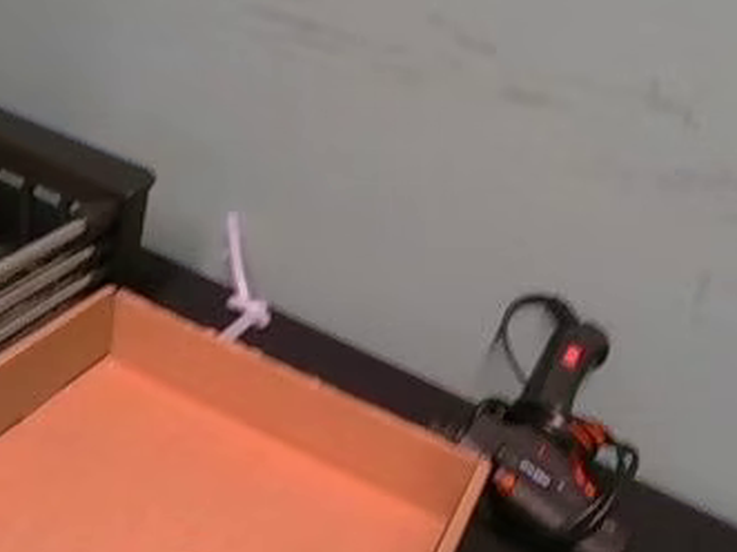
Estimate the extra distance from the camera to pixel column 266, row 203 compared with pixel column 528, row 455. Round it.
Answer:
4 inches
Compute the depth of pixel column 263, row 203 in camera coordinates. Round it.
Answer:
20 inches
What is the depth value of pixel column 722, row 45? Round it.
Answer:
15 inches
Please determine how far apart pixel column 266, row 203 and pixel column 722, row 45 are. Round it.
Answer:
10 inches
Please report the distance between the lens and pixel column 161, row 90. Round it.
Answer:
20 inches
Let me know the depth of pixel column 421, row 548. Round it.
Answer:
15 inches
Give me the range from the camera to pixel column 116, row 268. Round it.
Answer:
17 inches
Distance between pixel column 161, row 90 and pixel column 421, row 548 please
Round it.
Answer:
12 inches
